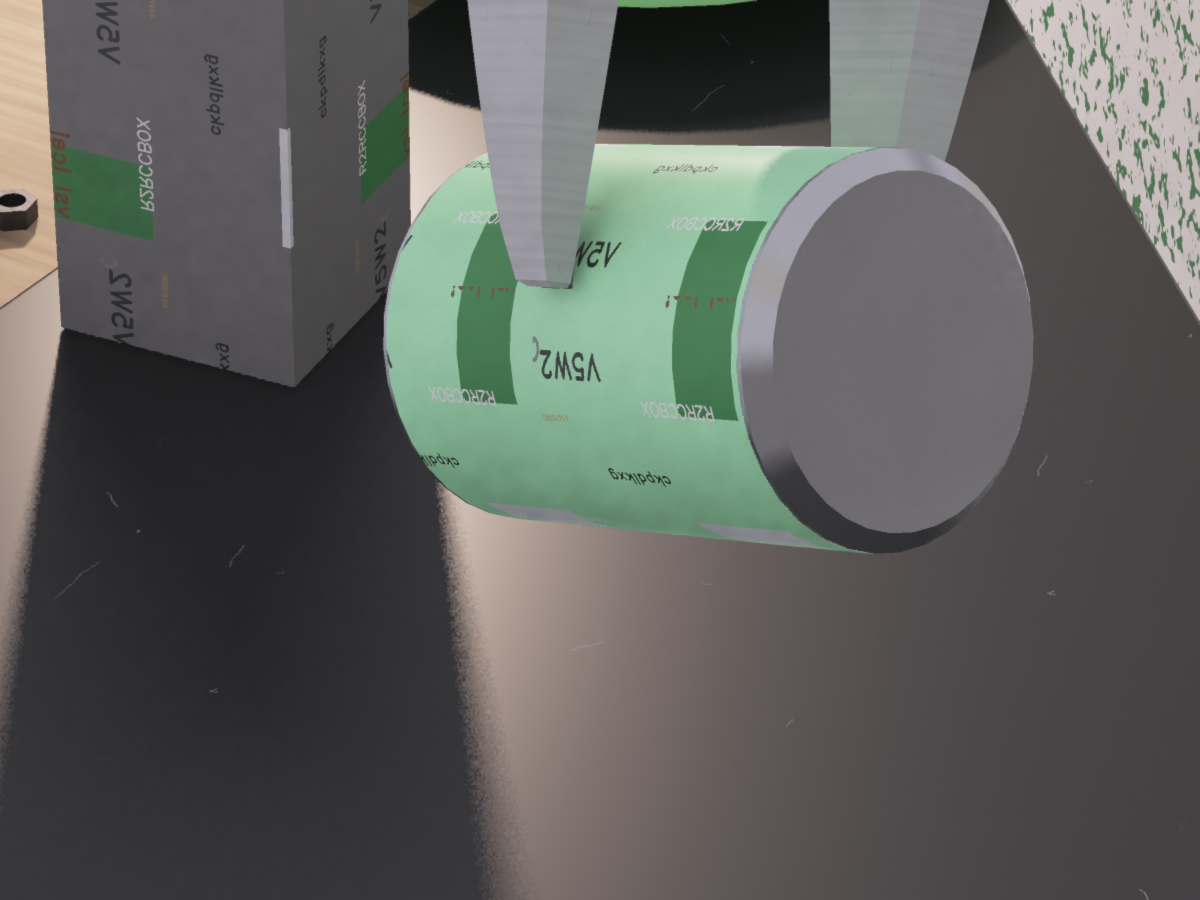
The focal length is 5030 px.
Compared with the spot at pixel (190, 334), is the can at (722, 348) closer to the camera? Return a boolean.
true
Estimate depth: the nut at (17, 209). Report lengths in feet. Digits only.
4.8
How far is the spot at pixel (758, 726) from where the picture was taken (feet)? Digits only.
4.2
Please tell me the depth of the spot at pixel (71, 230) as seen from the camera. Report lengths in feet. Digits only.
4.6
